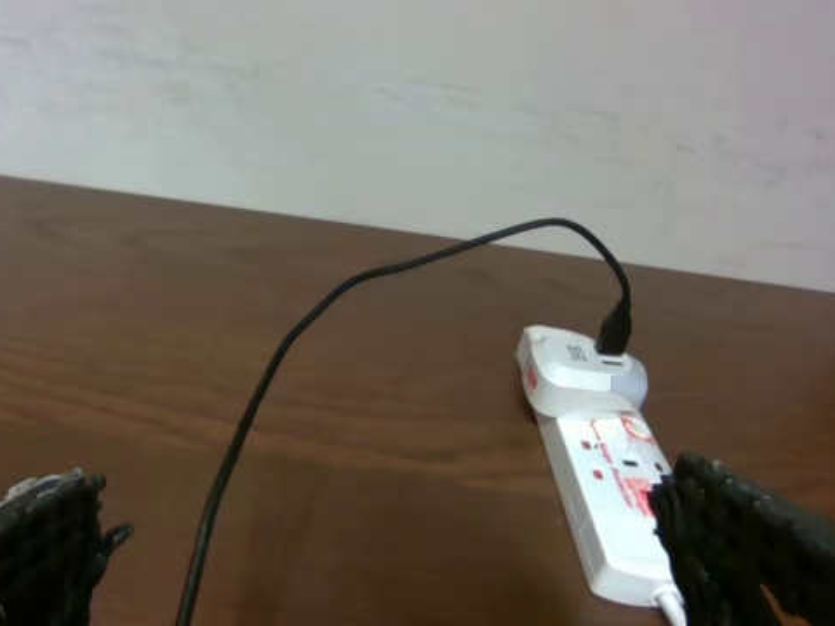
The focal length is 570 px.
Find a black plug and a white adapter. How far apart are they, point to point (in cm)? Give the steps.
Black plug: at (616, 331), depth ≈ 34.0 cm
White adapter: at (585, 385), depth ≈ 33.2 cm
Gap across the image ≈ 3.8 cm
Depth gap = 34.0 − 33.2 = 0.8 cm
Straight-line distance = √(gap across the image² + depth gap²) = √(3.8² + 0.8²) = 3.9 cm
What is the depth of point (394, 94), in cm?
55.5
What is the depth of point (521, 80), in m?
0.541
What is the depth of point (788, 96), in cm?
53.3
